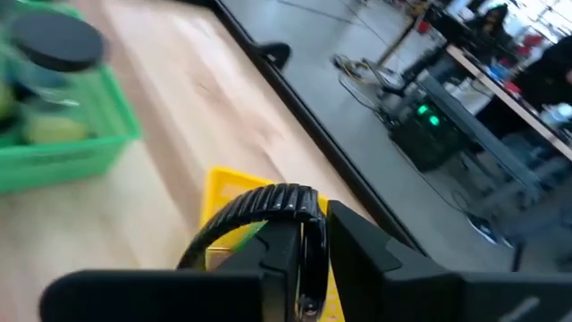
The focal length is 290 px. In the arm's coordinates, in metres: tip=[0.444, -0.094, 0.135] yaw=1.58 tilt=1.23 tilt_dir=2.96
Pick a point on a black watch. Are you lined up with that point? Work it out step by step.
Black watch: pixel (284, 201)
Where the gripper would land if lowered vertically: (314, 211)
Offset right in the image ≈ -0.017 m
Offset up in the image ≈ -0.008 m, after correcting for the viewing angle (in raw pixels, the point is above the landing spot)
Image right, in the arm's axes = (cos(yaw), sin(yaw)) = (cos(1.58), sin(1.58)) = (-0.009, 1.000)
Image up, in the arm's axes = (-sin(yaw), cos(yaw)) = (-1.000, -0.009)
Move = offset right · image right + offset up · image up = -0.017 · (-0.009, 1.000) + (-0.008) · (-1.000, -0.009) = (0.008, -0.017) m
New position = tip + move = (0.444, -0.094) + (0.008, -0.017) = (0.452, -0.111) m
Length of the move = √(0.008² + (-0.017)²) = 0.019 m
Lined up (within 0.02 m)? 0.019 < 0.02, so yes
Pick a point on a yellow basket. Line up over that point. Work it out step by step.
Yellow basket: pixel (229, 182)
Where the gripper would land if lowered vertically: (314, 211)
Offset right in the image ≈ -0.010 m
Offset up in the image ≈ 0.089 m
Image right, in the arm's axes = (cos(yaw), sin(yaw)) = (cos(1.58), sin(1.58)) = (-0.009, 1.000)
Image up, in the arm's axes = (-sin(yaw), cos(yaw)) = (-1.000, -0.009)
Move = offset right · image right + offset up · image up = -0.010 · (-0.009, 1.000) + 0.089 · (-1.000, -0.009) = (-0.089, -0.011) m
New position = tip + move = (0.444, -0.094) + (-0.089, -0.011) = (0.355, -0.105) m
Length of the move = √((-0.089)² + (-0.011)²) = 0.090 m
Lined up already (within 0.02 m)? 0.090 ≥ 0.02, so no
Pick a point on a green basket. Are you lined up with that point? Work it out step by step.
Green basket: pixel (37, 165)
Where the gripper would land if lowered vertically: (314, 211)
Offset right in the image ≈ -0.130 m
Offset up in the image ≈ 0.065 m
Image right, in the arm's axes = (cos(yaw), sin(yaw)) = (cos(1.58), sin(1.58)) = (-0.009, 1.000)
Image up, in the arm's axes = (-sin(yaw), cos(yaw)) = (-1.000, -0.009)
Move = offset right · image right + offset up · image up = -0.130 · (-0.009, 1.000) + 0.065 · (-1.000, -0.009) = (-0.064, -0.131) m
New position = tip + move = (0.444, -0.094) + (-0.064, -0.131) = (0.380, -0.225) m
Length of the move = √((-0.064)² + (-0.131)²) = 0.146 m
Lined up (within 0.02 m)? 0.146 ≥ 0.02, so no
